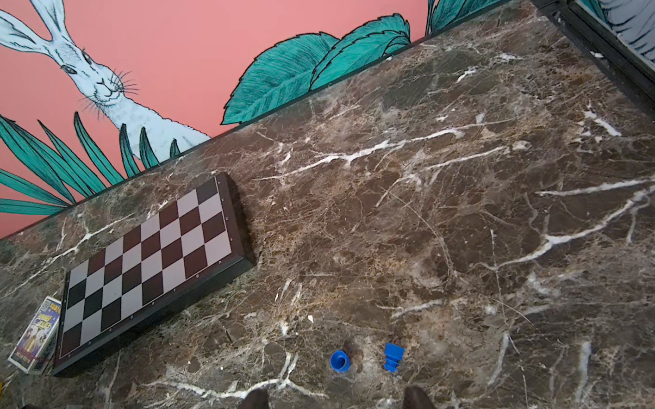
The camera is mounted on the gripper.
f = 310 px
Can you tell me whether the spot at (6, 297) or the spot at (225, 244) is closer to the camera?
The spot at (225, 244).
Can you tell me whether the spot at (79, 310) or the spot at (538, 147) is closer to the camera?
The spot at (538, 147).
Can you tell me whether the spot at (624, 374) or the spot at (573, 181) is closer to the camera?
The spot at (624, 374).
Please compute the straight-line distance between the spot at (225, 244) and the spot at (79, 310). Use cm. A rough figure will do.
23 cm.
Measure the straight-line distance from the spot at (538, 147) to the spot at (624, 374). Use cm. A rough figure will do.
20 cm.
